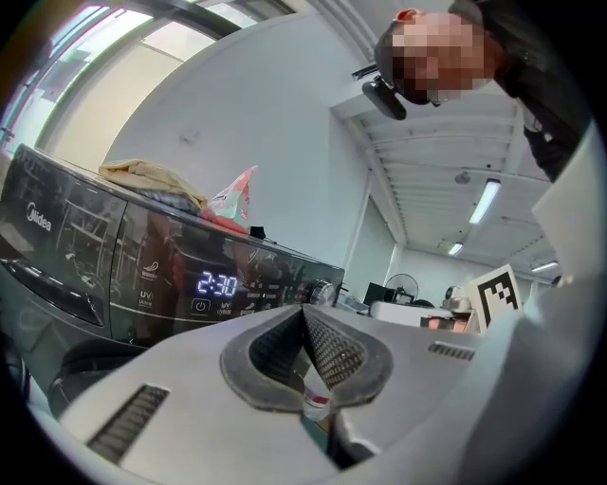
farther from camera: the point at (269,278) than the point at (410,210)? nope
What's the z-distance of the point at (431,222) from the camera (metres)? ~2.82 m
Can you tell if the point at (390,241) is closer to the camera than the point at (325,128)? nope
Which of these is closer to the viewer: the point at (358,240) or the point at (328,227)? the point at (328,227)
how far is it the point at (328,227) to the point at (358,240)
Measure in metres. ~1.02 m
